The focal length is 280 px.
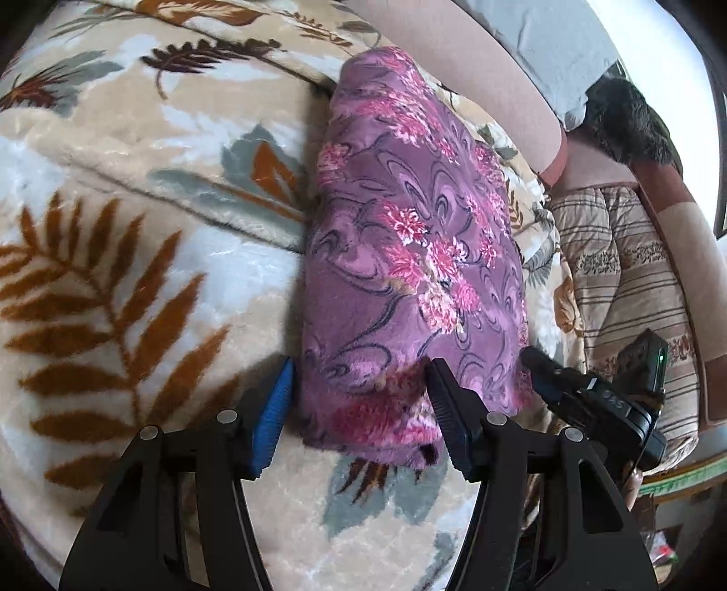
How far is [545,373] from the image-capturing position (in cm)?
19.1

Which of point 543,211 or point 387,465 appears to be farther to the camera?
point 543,211

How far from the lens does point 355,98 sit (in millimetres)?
145

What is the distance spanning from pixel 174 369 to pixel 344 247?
8.4 centimetres

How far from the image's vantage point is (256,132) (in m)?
0.15

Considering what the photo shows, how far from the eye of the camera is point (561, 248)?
564mm

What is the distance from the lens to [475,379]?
0.454ft

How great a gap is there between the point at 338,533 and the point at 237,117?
0.25m

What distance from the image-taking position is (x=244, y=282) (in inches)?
4.51

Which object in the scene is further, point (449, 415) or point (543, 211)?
point (543, 211)

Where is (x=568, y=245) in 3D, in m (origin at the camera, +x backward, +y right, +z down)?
(-0.549, 0.527, -0.132)

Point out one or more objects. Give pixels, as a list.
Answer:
- striped quilt (627, 282)
- pink cushion (477, 68)

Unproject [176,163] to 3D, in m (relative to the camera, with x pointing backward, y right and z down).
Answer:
(-0.110, -0.094, -0.070)

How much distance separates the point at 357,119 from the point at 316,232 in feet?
0.24

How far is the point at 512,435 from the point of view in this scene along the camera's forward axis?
65mm

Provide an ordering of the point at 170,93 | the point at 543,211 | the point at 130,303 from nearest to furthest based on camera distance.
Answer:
1. the point at 130,303
2. the point at 170,93
3. the point at 543,211

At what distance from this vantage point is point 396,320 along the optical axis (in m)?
0.11

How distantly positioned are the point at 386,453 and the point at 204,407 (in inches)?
3.06
